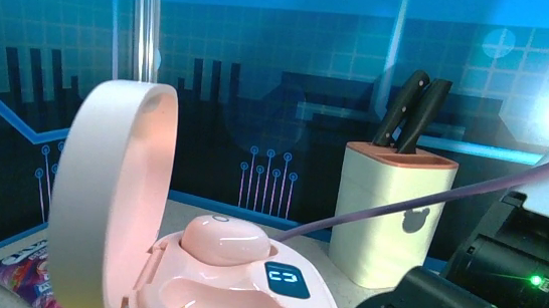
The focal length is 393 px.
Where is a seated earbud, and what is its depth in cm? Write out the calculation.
Location: (224, 241)
Opposite edges: (180, 241), (269, 241)
Apparent span = 269 - 180 = 89 px
Real span: about 2.0 cm
Depth = focal length * real span / apparent span = 393 * 2.0 / 89 = 8.8 cm
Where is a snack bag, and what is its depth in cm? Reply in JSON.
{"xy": [17, 272], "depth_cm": 49.9}
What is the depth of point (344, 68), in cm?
71.7
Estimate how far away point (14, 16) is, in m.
0.589
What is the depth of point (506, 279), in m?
0.215
